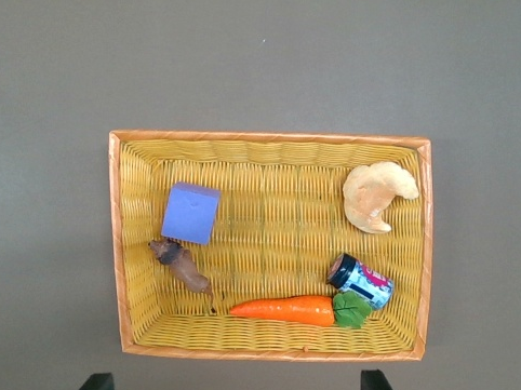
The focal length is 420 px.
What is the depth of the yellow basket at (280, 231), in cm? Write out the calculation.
Physical span ≈ 39.5 cm
Edge pixels: (113, 242), (431, 250)
Apparent span = √((431 - 113)² + (250 - 242)²) = 318 px
Depth = focal length · physical span / apparent span = 420 · 39.5 / 318 = 52.2 cm
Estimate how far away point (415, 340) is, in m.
0.541
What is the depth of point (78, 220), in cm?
58.4
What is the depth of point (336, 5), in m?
0.552
